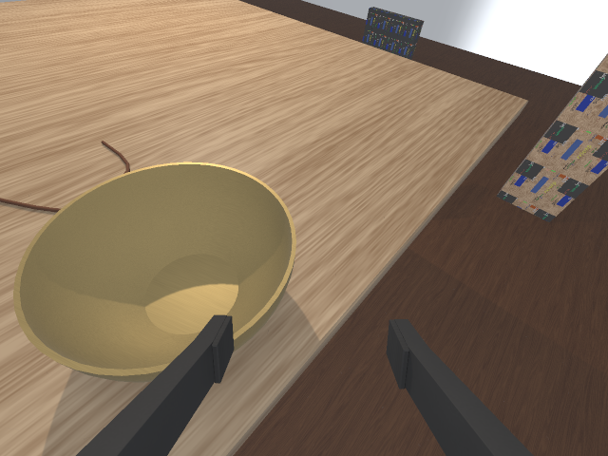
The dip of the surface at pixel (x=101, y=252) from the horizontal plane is 56 deg.
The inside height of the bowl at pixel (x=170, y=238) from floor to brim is 7 centimetres.
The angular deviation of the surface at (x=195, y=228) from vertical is 47 deg.
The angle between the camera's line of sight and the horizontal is 49 deg.
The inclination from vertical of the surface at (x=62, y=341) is 15 deg.
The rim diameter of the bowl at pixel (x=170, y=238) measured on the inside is 15 centimetres.
